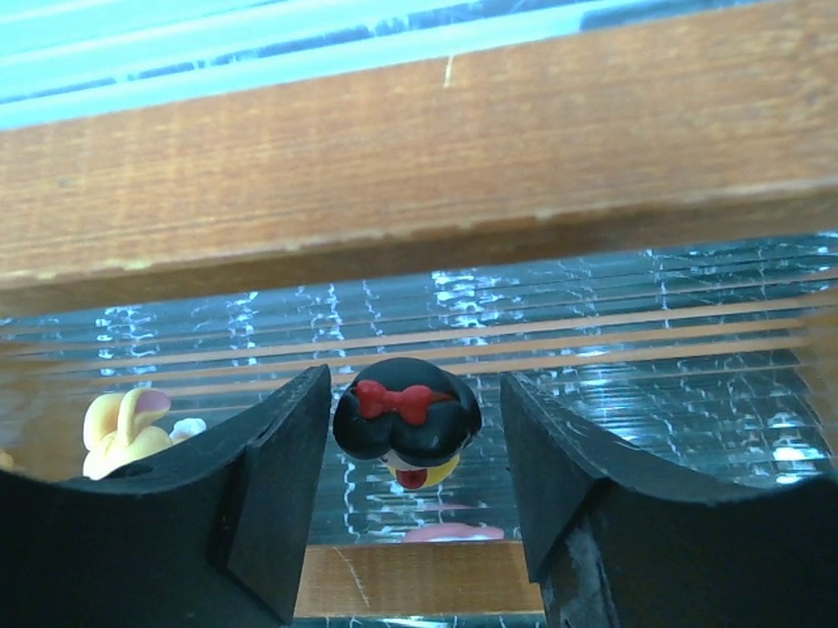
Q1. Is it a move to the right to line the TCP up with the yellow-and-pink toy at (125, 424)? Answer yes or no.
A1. no

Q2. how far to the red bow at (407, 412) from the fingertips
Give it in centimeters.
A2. 2.6 cm

